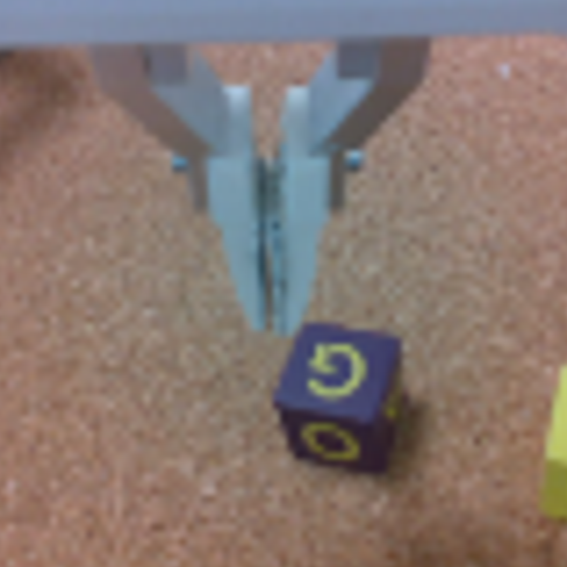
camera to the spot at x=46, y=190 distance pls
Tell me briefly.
About 0.366 m.
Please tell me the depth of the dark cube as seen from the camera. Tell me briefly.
It's 0.236 m away.
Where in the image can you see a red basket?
I'd need a view that shows the red basket, and this one doesn't.
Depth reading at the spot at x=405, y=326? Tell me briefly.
The camera is 0.286 m from the spot at x=405, y=326.
